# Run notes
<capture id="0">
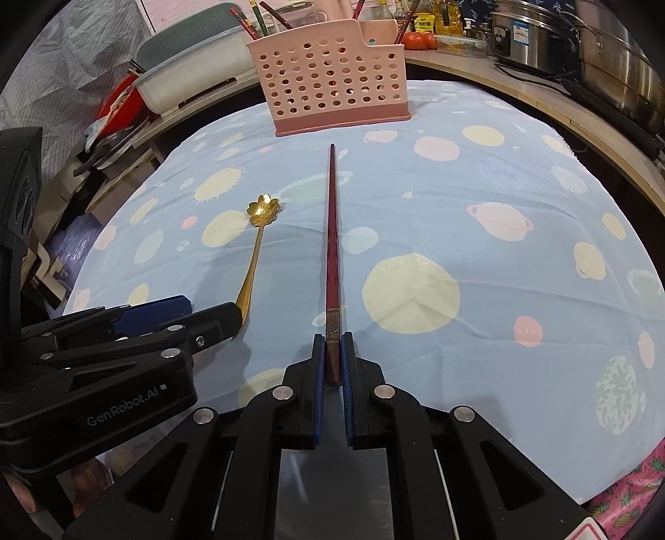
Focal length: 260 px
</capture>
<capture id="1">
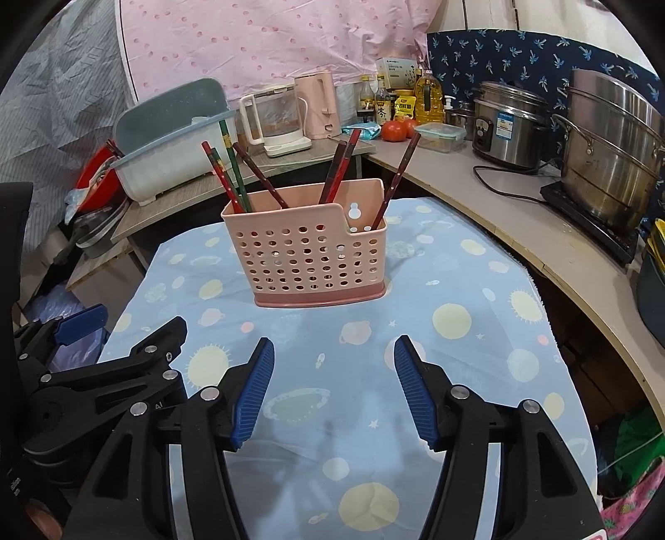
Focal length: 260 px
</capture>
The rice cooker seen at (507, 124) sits 50.3 cm from the camera.
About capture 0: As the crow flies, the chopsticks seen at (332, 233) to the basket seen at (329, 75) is 22.6 cm.
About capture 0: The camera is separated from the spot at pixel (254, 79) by 50.2 cm.
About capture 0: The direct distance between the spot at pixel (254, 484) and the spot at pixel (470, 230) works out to 17.8 cm.
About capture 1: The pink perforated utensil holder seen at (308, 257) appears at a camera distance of 30.1 cm.
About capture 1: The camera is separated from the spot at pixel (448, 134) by 65.4 cm.
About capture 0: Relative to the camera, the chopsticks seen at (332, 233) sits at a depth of 17.2 cm.
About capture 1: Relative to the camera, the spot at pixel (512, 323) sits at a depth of 28.7 cm.
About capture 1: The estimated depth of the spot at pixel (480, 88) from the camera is 53.2 cm.
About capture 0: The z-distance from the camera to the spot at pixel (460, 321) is 12.3 cm.
